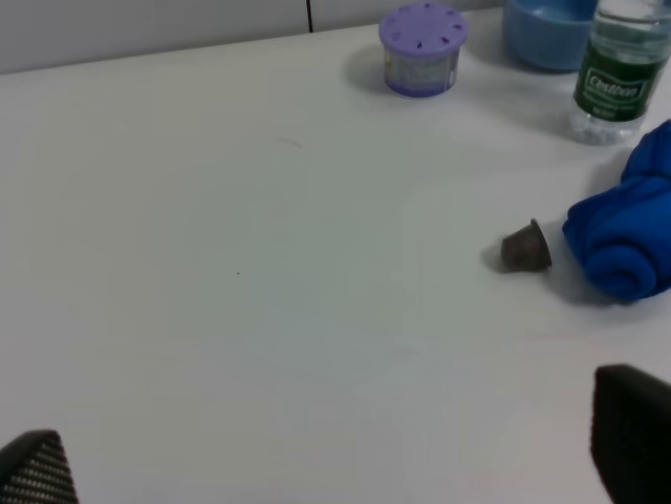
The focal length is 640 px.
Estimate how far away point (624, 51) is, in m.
0.46
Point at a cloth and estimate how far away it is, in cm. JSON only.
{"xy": [624, 236], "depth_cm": 40.4}
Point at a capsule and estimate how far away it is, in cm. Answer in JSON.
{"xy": [526, 248], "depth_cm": 43.8}
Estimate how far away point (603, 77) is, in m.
0.48
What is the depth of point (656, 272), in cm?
40.1
